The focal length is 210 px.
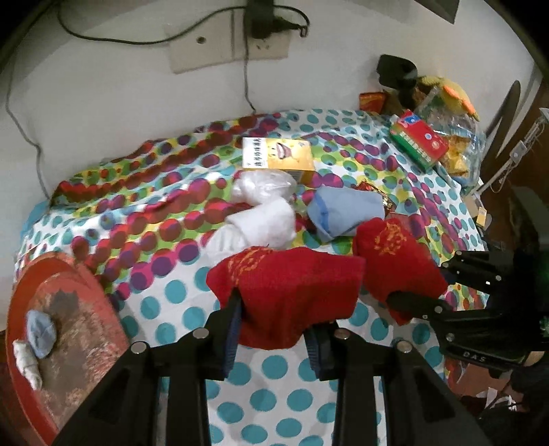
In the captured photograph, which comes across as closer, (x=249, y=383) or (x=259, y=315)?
(x=259, y=315)

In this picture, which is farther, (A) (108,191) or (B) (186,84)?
(A) (108,191)

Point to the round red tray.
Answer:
[21, 329]

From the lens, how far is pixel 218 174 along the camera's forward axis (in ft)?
0.808

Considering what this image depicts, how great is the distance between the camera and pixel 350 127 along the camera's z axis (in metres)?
0.336

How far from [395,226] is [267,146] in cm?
17.1

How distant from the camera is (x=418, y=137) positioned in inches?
11.16

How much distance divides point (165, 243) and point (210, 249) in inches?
3.20

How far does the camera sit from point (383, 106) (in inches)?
14.31

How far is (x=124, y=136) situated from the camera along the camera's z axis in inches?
9.60

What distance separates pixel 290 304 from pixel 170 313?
0.146m

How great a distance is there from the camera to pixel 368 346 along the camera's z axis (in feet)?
0.232

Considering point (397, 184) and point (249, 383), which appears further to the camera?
point (397, 184)

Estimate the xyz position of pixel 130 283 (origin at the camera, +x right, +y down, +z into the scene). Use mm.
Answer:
(-154, 52, 191)

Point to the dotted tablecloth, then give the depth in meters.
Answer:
[172,292], 0.192 meters

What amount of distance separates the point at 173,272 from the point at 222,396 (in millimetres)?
134

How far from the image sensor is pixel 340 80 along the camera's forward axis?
0.303 m

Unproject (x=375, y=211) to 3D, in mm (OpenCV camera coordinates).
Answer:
(110, -26, 200)

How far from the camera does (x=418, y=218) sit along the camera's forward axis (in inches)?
8.95
